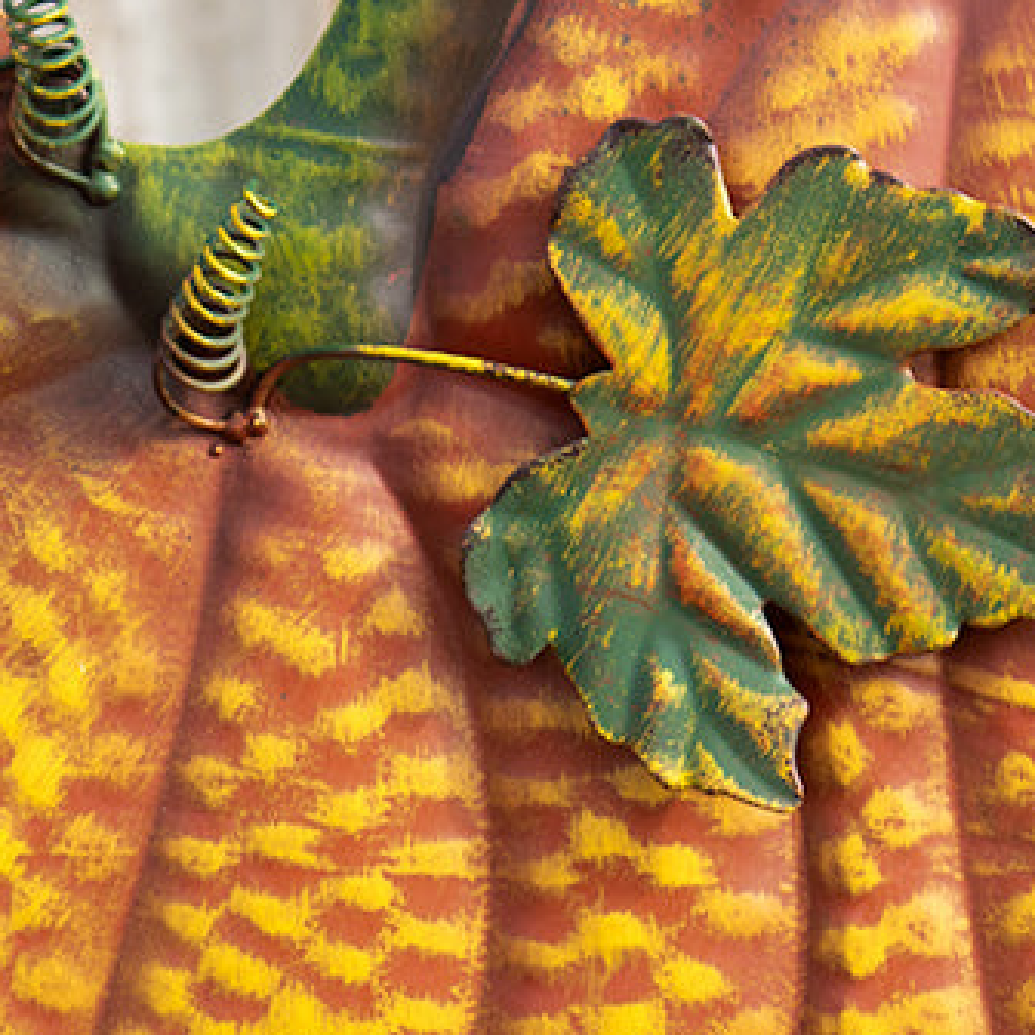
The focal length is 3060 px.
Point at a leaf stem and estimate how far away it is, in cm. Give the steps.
Position in the image: (401, 358)
Opposite edges: (260, 377), (574, 380)
Size in pixels = sqrt((574 - 260)^2 + (380 - 377)^2) = 314 px
Real size: about 5.7 cm
Distance from the camera = focal length * real size / size in pixels = 3060 * 5.7 / 314 = 55.5 cm
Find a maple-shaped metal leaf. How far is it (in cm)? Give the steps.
Position in the image: (774, 451)
Opposite edges: (645, 759), (891, 180)
Size in pixels = sqrt((891 - 645)^2 + (759 - 180)^2) = 629 px
Real size: about 11.2 cm
Distance from the camera = focal length * real size / size in pixels = 3060 * 11.2 / 629 = 54.5 cm
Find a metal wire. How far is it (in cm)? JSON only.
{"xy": [53, 78], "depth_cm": 56.0}
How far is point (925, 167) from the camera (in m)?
0.558
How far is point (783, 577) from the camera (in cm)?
54.2
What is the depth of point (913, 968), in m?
0.549
